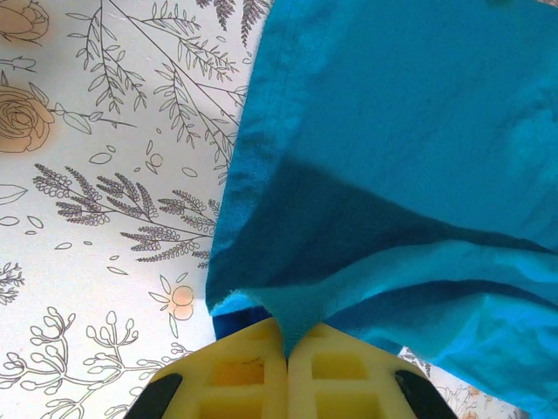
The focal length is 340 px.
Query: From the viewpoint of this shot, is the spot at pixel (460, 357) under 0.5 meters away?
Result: yes
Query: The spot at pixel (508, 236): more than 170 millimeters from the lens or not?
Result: yes
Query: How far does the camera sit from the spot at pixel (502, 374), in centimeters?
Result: Its depth is about 29.1 centimeters.
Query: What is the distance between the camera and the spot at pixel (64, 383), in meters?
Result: Estimated at 0.144 meters.
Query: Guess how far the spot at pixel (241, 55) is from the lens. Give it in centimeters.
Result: The spot at pixel (241, 55) sits about 18.1 centimeters away.
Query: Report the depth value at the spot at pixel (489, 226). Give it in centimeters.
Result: Estimated at 28.0 centimeters.
